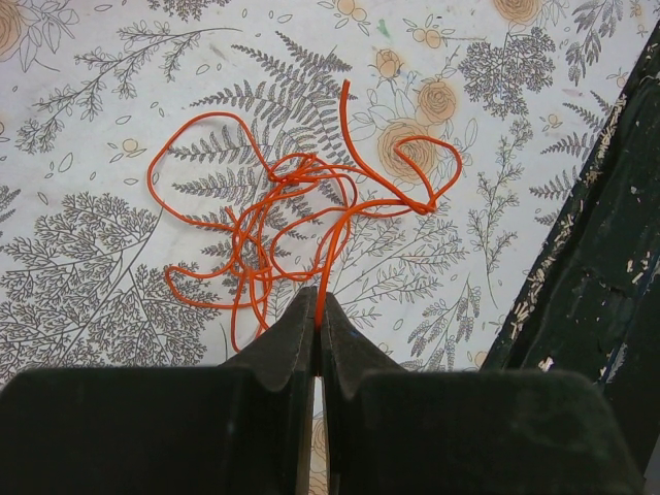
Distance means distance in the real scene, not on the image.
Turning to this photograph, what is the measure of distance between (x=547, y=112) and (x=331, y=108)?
0.516 ft

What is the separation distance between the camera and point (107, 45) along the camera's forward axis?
0.702 ft

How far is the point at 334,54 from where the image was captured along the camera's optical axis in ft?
0.81

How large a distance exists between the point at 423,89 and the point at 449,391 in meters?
0.26

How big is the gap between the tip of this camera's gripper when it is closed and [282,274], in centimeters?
7.8

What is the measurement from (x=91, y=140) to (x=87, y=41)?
54 mm

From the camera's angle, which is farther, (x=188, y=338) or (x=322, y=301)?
(x=188, y=338)

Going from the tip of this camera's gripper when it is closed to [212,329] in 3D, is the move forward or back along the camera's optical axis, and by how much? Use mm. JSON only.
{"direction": "forward", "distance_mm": 66}

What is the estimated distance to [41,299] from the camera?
0.20 metres

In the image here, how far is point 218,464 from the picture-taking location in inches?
1.16

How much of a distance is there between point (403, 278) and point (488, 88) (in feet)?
0.47

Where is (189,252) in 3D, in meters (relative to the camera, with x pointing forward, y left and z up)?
(0.215, 0.071, 0.000)

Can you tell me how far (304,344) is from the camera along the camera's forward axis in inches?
3.63

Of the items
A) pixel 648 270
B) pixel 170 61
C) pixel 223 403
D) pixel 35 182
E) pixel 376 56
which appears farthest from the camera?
pixel 648 270

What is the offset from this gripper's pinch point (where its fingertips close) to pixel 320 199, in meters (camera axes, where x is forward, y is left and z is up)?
(0.086, 0.000, 0.048)

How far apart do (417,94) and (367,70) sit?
0.115 feet

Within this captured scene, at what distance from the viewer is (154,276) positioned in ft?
0.69

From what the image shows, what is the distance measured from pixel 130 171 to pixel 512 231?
234 mm

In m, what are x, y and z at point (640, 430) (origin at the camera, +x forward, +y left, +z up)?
(0.278, -0.222, -0.125)

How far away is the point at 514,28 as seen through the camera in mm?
280

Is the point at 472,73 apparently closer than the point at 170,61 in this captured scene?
No

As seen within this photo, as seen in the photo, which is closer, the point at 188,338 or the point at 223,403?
the point at 223,403

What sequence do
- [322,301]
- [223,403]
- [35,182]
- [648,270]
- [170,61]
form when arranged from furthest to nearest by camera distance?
[648,270]
[170,61]
[35,182]
[322,301]
[223,403]

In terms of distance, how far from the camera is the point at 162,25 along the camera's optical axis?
0.727 feet

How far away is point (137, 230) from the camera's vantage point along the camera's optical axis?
0.21m

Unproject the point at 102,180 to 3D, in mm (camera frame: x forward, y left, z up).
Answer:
(208, 114, 36)

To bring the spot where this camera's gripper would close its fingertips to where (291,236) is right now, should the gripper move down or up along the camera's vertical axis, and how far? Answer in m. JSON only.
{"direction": "up", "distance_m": 0.026}
